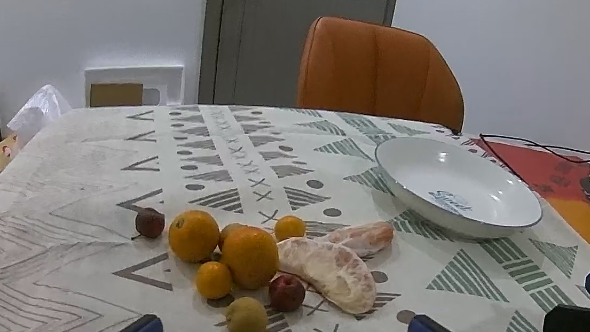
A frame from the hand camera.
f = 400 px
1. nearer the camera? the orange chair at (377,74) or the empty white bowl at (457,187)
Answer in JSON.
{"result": "empty white bowl"}
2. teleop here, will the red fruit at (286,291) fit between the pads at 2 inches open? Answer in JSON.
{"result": true}
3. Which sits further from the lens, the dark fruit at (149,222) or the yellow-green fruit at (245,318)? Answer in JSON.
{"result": "dark fruit"}
